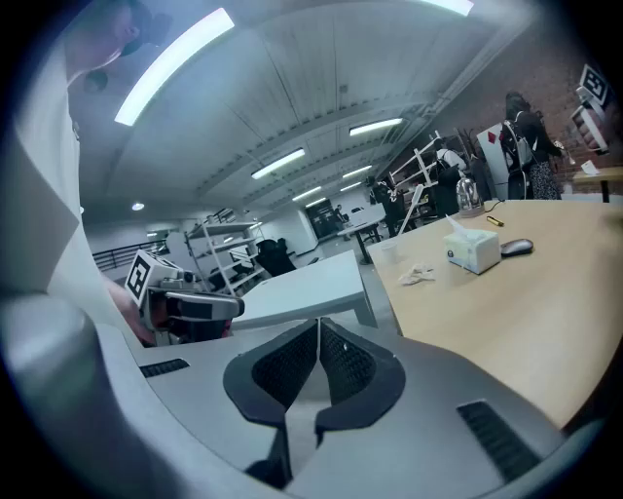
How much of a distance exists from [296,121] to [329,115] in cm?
62.4

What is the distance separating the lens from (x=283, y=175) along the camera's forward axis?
161.26 inches

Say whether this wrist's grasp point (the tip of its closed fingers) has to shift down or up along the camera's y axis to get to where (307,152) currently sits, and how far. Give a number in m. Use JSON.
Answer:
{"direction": "up", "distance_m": 2.438}

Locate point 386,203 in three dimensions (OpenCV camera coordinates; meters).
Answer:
(1.291, -0.850, 2.550)

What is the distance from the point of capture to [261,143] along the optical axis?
235.3 cm

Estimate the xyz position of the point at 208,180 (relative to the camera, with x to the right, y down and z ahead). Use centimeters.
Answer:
(-238.5, -148.6, 263.0)

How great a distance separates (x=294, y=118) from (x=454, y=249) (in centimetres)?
291.2

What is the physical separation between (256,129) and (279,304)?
2723mm

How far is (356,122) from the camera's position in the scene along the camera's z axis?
2.539m

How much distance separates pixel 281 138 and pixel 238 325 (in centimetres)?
298.9

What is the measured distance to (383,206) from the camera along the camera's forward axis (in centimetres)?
250.9

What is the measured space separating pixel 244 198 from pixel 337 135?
3.295 meters

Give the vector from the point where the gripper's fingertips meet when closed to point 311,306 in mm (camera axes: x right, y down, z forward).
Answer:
(-15, 136, 358)

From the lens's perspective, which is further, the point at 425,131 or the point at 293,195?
the point at 293,195

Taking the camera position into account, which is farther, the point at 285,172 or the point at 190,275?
the point at 285,172

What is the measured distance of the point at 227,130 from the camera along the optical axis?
166.2 cm

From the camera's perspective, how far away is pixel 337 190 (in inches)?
197.51

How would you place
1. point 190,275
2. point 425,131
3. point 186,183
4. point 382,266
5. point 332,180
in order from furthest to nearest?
point 332,180 → point 425,131 → point 186,183 → point 382,266 → point 190,275

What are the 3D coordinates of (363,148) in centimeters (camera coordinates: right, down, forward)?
(134.1, -293.6, 374.5)

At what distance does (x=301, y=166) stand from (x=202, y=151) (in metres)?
2.654

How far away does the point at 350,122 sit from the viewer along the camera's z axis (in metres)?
2.497

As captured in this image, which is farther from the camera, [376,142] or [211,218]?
[376,142]

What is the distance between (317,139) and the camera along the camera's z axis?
2.867 m

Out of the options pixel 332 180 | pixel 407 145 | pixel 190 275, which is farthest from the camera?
pixel 332 180

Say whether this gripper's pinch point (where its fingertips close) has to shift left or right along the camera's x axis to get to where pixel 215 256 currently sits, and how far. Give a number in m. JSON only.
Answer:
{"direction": "left", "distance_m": 1.782}

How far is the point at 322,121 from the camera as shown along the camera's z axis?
2.196m

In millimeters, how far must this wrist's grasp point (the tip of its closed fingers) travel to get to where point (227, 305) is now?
125
